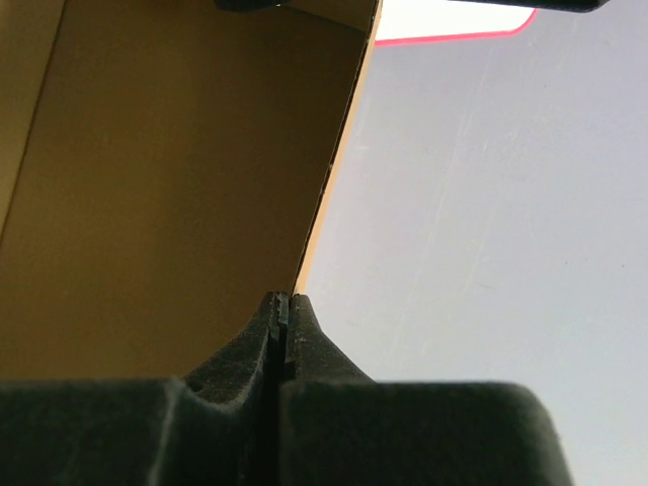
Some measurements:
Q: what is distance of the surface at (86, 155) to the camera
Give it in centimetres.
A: 17.3
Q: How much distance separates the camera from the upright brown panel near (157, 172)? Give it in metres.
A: 0.174
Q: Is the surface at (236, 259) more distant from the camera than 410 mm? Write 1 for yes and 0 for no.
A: 0
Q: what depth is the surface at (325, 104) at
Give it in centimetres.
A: 17.0
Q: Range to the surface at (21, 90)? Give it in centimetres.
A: 16.4
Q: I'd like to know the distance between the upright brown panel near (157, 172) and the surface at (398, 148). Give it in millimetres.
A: 447
